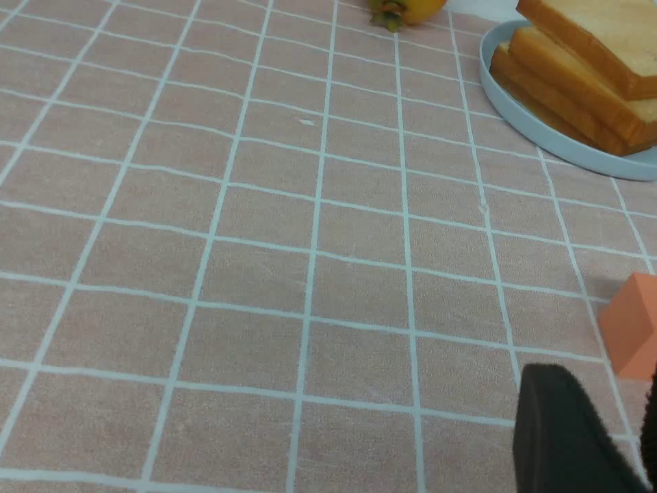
Depth comparison of the spot at pixel (86, 436) and the spot at pixel (13, 218): the farther is the spot at pixel (13, 218).
The spot at pixel (156, 213) sits twelve inches from the camera.
Between the spot at pixel (544, 98) and the spot at pixel (475, 358), the nearer to the camera turns out to be the spot at pixel (475, 358).
Of the spot at pixel (99, 222) and the spot at pixel (1, 323), the lower depth value goes to the spot at pixel (1, 323).
